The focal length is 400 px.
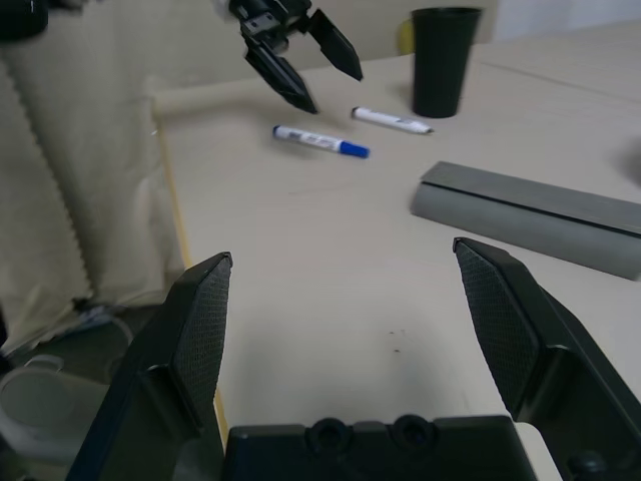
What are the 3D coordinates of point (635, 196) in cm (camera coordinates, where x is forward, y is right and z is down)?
(33.4, 27.6, -3.8)

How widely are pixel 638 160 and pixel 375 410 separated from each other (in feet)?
1.281

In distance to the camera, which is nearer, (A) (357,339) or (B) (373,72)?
(A) (357,339)

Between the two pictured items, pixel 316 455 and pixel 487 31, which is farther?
pixel 487 31

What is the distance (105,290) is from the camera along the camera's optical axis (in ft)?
4.055

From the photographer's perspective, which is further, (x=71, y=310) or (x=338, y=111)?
(x=71, y=310)

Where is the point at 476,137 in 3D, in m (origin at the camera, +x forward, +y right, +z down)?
(0.444, 0.183, -0.117)

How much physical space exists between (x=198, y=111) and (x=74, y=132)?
2.047 ft

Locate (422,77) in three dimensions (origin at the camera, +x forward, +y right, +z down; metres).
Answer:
(0.474, 0.130, -0.198)

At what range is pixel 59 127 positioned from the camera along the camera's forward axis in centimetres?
95.8

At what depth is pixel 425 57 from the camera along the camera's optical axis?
0.458 meters

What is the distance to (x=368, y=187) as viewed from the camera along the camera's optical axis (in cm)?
36.3

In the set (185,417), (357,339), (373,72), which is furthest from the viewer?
(373,72)

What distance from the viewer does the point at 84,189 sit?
1.062 metres

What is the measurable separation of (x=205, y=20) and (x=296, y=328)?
102.7 centimetres

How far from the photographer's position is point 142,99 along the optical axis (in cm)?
103.1

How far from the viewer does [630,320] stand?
0.727 ft

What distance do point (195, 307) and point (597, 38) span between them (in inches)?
42.30

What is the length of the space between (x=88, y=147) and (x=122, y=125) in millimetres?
104

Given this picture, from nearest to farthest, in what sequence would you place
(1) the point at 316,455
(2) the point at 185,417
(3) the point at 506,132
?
(1) the point at 316,455, (2) the point at 185,417, (3) the point at 506,132

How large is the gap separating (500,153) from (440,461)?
1.346 feet

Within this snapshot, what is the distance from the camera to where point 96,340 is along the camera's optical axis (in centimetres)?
119.4

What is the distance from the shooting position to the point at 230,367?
0.686ft
